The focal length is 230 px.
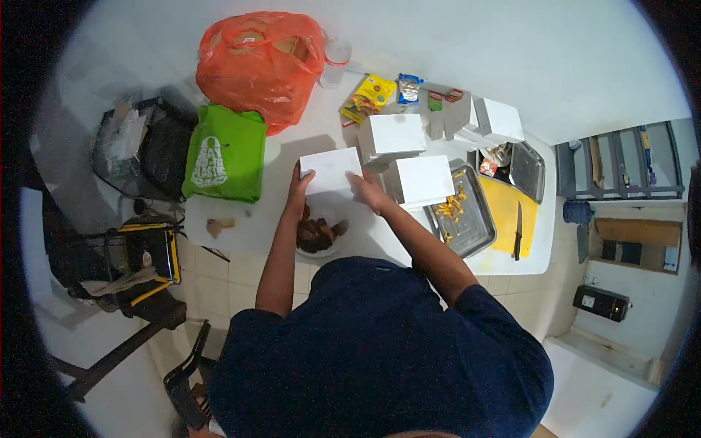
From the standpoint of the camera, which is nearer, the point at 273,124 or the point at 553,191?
the point at 273,124

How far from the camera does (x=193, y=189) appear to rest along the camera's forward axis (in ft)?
1.801

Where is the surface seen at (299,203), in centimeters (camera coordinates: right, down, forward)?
(-15.8, -3.8, 53.7)

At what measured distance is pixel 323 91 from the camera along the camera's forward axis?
0.722 metres

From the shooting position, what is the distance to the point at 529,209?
89.3 cm

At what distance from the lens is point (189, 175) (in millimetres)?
537

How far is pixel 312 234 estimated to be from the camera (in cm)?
71.2

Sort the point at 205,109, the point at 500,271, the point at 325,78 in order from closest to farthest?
the point at 205,109, the point at 325,78, the point at 500,271

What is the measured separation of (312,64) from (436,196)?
501mm

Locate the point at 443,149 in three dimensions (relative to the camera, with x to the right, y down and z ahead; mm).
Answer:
(326, -280, 848)

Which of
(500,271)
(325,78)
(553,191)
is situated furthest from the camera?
(553,191)

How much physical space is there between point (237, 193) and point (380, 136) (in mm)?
471

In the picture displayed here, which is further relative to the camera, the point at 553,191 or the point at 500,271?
the point at 553,191

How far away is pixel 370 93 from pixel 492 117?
0.436 metres

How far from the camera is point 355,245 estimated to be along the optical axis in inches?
28.55

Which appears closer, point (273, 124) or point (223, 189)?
point (223, 189)

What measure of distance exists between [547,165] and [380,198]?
3.624ft

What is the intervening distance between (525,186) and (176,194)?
173.3 cm

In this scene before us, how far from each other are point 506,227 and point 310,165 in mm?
867

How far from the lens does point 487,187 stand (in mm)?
845

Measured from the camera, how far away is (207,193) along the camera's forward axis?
1.880 feet

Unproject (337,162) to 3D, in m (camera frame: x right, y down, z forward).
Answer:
(-0.069, -0.151, 0.590)

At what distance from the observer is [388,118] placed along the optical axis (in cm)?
62.0
